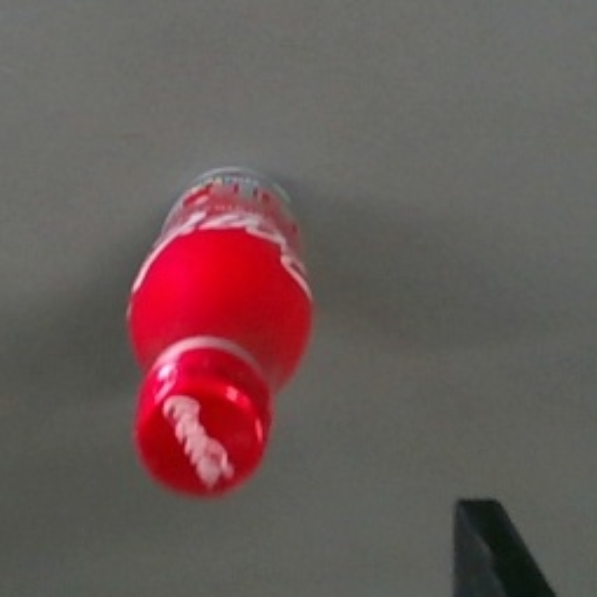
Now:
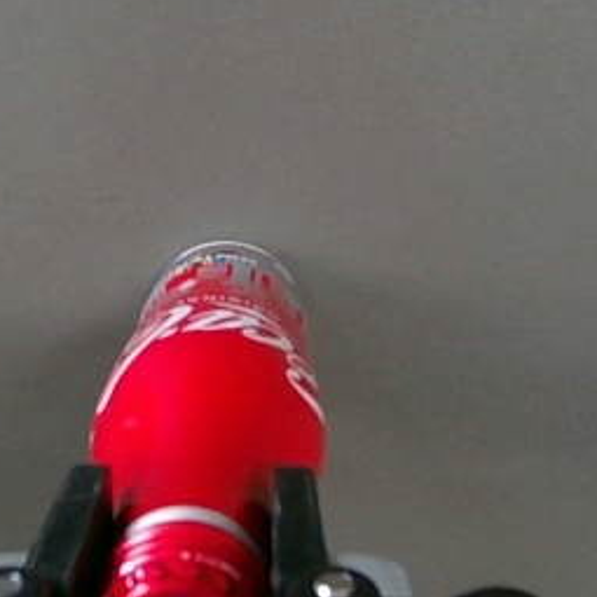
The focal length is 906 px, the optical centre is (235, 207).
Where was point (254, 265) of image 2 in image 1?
[256, 185]
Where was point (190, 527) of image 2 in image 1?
[209, 350]
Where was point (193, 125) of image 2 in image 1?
[202, 71]
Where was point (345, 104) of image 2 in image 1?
[331, 51]
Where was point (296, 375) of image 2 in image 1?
[288, 260]
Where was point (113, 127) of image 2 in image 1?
[135, 74]
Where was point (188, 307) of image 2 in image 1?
[202, 213]
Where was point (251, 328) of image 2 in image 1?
[253, 227]
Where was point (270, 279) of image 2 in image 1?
[270, 196]
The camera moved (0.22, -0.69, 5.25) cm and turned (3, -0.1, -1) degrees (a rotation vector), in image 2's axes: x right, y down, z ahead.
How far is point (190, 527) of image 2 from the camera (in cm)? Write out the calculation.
Match in image 1: (209, 350)
Lens distortion: small
Without the rotation = (209, 350) rotated by (-3, 0.1, 1) degrees = (207, 399)
Disparity in y = 399 - 527 = -128 px
Pixels from centre = 399 - 207 = 192 px
Depth = (focal length * move down - pixels from centre * move ahead) / disparity = (906 * (-0.69) - 192 * 5.25) / (-128) = (-625.14 - 1008) / (-128) = -1633.14 / (-128) = 12.8 cm
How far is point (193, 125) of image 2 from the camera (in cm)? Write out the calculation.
Match in image 1: (202, 71)
Lens distortion: small
Without the rotation = (202, 71) rotated by (-3, 0.1, 1) degrees = (206, 119)
Disparity in x = 206 - 193 = 13 px
Pixels from centre = 206 - 235 = -29 px
Depth = (focal length * move right - pixels from centre * move ahead) / disparity = (906 * 0.22 - (-29) * 5.25) / 13 = (199.32 - (-152.25)) / 13 = 351.57 / 13 = 27.0 cm
